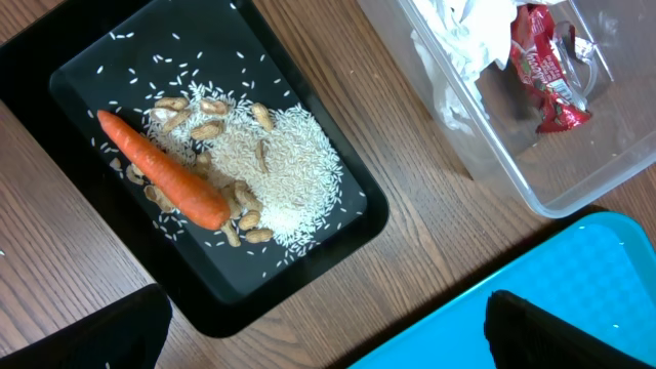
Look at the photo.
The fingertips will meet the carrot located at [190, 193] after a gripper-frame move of 4.3 in left, 1.9 in down and 6.4 in forward.
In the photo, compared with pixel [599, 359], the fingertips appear higher.
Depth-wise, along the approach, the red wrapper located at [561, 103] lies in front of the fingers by 6.9 in.
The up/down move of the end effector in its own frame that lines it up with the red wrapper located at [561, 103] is 0.8 in up.
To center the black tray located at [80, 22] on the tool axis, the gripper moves 7.5 in left and 2.9 in up.
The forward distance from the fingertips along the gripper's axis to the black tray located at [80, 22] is 8.2 in.
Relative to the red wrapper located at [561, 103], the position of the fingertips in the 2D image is lower.
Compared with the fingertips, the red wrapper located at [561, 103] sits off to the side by 6.7 in right.
